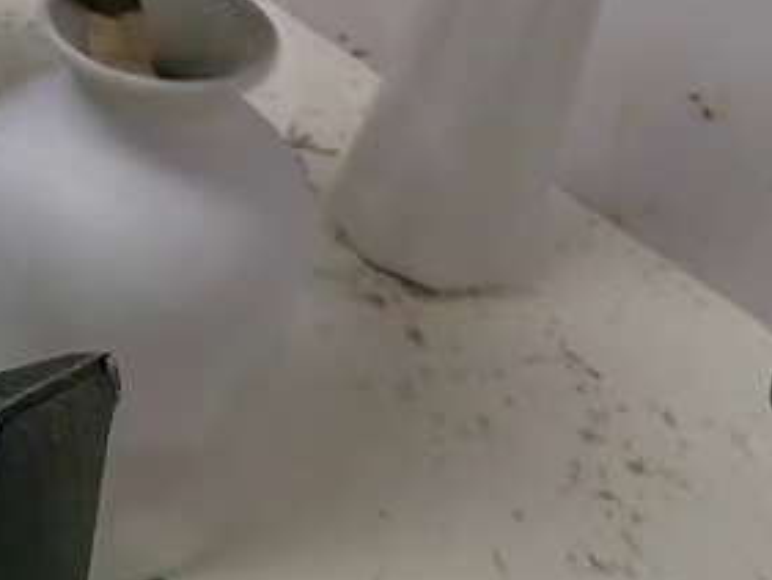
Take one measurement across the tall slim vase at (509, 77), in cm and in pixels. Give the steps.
Real size ≈ 5.8 cm
Edges: (405, 49), (572, 94)
Size in pixels = √((572 − 405)² + (94 − 49)²) = 173 px
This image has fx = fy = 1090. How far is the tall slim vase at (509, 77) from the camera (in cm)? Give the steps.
Depth = focal length × real size ÷ size in pixels = 1090 × 5.8 ÷ 173 = 36.5 cm
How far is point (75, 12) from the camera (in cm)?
21.5
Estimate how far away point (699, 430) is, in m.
0.378
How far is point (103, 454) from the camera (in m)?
0.103
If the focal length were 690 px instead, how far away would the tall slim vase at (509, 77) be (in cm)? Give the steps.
Depth = focal length × real size ÷ size in pixels = 690 × 5.8 ÷ 173 = 23.1 cm
